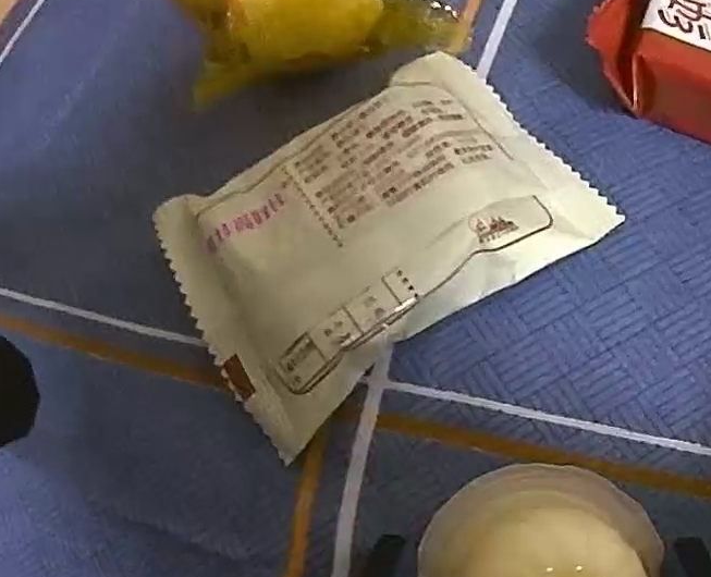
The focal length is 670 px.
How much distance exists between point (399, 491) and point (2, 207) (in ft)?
0.517

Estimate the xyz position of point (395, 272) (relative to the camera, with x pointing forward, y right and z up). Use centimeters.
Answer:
(12.7, 0.8, 0.3)

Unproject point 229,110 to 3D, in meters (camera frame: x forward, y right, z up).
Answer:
(0.180, -0.037, 0.049)

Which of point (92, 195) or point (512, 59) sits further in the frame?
point (92, 195)

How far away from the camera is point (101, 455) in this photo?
0.150 meters

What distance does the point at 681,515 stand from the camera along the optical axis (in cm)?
11.0

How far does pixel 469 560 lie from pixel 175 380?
3.25 inches

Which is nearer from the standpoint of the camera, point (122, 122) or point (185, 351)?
point (185, 351)

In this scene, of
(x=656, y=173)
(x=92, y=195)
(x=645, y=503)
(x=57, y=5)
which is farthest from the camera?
(x=57, y=5)

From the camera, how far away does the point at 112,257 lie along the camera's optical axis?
0.564ft

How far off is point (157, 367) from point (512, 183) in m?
0.091

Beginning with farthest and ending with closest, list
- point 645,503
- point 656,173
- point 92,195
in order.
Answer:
point 92,195
point 656,173
point 645,503

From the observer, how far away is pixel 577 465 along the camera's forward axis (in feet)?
0.388

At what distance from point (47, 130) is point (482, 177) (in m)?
0.151

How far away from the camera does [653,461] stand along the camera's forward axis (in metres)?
0.115

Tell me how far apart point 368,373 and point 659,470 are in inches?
2.44

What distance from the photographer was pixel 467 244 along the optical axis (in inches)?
4.98

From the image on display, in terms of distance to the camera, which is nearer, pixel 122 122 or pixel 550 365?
pixel 550 365

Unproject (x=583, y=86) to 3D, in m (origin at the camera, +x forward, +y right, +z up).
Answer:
(0.152, 0.053, 0.051)

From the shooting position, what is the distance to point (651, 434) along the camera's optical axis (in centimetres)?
11.7

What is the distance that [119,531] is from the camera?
0.466ft

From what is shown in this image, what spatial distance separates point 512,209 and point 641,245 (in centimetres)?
3.0

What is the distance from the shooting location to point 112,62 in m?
0.207
